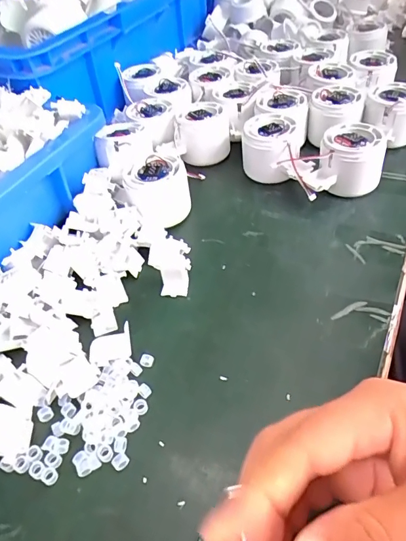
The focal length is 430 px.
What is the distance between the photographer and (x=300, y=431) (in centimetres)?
16.8

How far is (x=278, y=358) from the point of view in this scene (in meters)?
0.297

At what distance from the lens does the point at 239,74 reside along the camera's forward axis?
0.527 metres

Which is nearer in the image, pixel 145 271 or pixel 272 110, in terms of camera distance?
pixel 145 271

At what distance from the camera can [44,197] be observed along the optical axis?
1.238 ft

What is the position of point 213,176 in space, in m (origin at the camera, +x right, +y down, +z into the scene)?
(0.011, -0.102, 0.464)

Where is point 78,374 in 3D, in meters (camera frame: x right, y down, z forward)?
(-0.085, 0.071, 0.296)

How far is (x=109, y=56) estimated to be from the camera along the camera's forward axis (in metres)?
0.519

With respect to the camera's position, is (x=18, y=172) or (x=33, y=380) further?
(x=18, y=172)

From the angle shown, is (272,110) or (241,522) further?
(272,110)

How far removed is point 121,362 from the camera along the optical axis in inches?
11.84

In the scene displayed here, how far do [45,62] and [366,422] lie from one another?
0.440m

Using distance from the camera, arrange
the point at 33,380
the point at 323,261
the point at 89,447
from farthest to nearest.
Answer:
the point at 323,261, the point at 33,380, the point at 89,447

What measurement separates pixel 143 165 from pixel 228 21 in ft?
1.337

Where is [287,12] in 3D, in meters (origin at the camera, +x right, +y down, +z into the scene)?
(0.127, -0.388, 0.639)

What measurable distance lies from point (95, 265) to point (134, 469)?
0.572ft

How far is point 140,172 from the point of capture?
39.7 centimetres

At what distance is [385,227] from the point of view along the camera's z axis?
37.8 cm

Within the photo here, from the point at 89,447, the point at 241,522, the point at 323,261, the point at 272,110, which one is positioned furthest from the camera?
the point at 272,110

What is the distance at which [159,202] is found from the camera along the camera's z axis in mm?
388

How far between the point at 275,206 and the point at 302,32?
354mm

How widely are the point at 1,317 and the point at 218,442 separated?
0.190 meters

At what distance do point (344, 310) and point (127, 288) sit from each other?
0.567 feet
